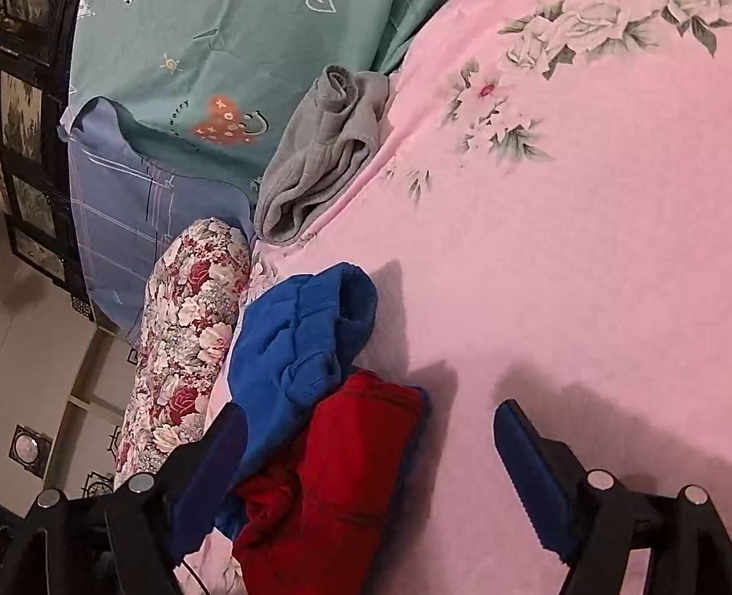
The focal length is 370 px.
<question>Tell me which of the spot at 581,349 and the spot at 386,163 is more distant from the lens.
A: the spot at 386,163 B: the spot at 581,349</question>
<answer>A: the spot at 386,163</answer>
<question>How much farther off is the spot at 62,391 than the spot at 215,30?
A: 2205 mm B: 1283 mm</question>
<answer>B: 1283 mm</answer>
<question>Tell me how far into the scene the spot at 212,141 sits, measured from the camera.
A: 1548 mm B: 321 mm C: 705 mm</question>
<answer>C: 705 mm</answer>
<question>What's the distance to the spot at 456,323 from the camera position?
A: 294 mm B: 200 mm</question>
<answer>B: 200 mm</answer>
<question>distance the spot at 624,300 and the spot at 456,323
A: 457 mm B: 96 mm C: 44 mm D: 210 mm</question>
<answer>B: 96 mm</answer>
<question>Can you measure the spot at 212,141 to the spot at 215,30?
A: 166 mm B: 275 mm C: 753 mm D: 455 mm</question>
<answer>B: 275 mm</answer>
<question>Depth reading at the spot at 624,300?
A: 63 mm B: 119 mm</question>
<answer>B: 119 mm</answer>
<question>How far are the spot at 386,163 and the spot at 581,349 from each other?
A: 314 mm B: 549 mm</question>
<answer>A: 314 mm</answer>
